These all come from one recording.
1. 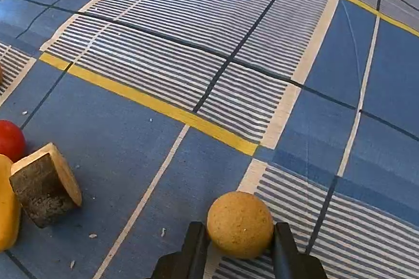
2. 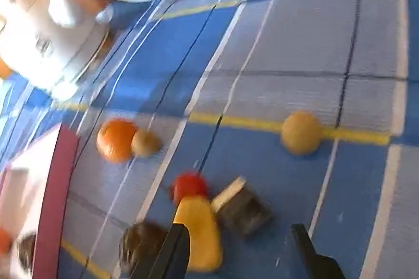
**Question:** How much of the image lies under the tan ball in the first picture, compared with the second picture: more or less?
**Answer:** less

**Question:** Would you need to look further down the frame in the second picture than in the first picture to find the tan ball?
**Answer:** no

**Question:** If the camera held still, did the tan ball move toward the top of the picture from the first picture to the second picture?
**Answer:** yes

